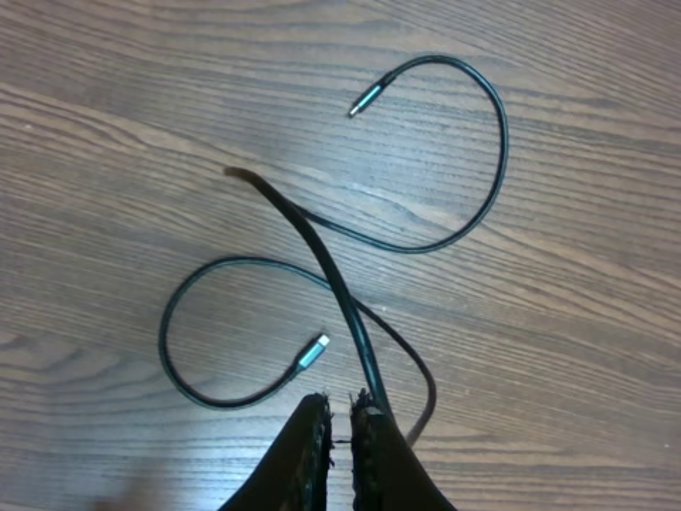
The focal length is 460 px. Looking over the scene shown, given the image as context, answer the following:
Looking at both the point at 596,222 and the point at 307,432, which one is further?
the point at 596,222

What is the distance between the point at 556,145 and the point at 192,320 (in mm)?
306

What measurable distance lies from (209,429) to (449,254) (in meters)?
0.22

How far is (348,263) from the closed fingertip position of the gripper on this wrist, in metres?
0.25

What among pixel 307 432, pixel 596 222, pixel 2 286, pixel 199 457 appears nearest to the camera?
pixel 307 432

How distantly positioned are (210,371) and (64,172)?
16.9 centimetres

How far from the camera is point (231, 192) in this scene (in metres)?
0.33

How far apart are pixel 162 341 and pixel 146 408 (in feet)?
0.17

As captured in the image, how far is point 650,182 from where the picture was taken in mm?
369

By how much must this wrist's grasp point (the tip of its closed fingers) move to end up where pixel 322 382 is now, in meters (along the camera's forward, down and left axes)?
(0.254, 0.062, 0.014)

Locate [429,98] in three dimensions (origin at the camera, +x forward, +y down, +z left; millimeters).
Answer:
(339, -116, -66)

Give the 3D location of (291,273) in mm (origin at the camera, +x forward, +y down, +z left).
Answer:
(338, 13, 36)

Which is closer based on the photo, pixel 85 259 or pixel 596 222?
pixel 85 259

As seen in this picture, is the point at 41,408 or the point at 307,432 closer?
the point at 307,432

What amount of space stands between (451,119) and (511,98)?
0.05 meters

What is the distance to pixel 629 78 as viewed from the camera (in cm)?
35.8

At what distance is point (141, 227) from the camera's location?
0.32 metres

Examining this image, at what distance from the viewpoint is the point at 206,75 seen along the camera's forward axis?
31.7cm

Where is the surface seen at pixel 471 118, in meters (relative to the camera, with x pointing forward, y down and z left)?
(0.345, -0.103, -0.099)

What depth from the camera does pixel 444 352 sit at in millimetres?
360

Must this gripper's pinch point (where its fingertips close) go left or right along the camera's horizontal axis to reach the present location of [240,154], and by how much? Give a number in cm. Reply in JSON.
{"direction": "left", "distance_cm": 7.1}

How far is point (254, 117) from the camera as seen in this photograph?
324 millimetres

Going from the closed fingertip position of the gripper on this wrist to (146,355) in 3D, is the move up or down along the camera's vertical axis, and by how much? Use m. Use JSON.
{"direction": "down", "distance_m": 0.038}

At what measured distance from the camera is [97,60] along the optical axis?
307mm

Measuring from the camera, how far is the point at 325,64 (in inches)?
12.86

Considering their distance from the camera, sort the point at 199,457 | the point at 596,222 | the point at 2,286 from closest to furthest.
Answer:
the point at 2,286, the point at 199,457, the point at 596,222

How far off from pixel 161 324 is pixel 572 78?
0.36 m
